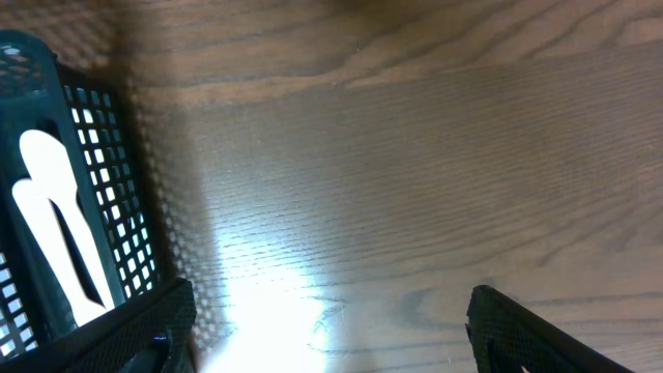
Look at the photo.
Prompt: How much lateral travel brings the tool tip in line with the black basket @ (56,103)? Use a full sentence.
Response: The left/right displacement of the black basket @ (56,103) relative to the tool tip is 0.142 m to the left.

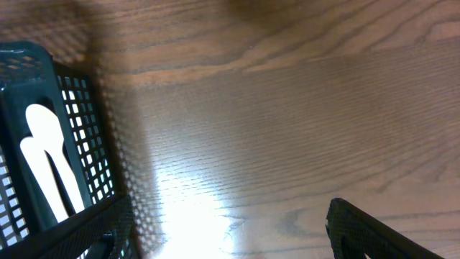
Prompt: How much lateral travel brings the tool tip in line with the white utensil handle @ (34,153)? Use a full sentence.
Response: The left/right displacement of the white utensil handle @ (34,153) relative to the tool tip is 0.215 m to the left.

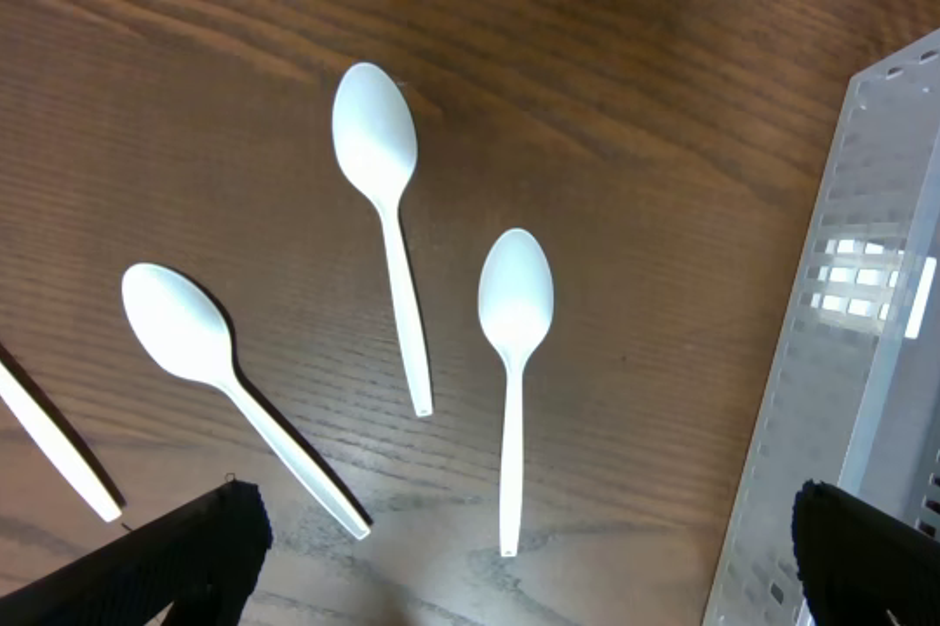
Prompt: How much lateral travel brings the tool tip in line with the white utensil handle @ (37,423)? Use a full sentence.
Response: The left/right displacement of the white utensil handle @ (37,423) relative to the tool tip is 0.225 m to the left.

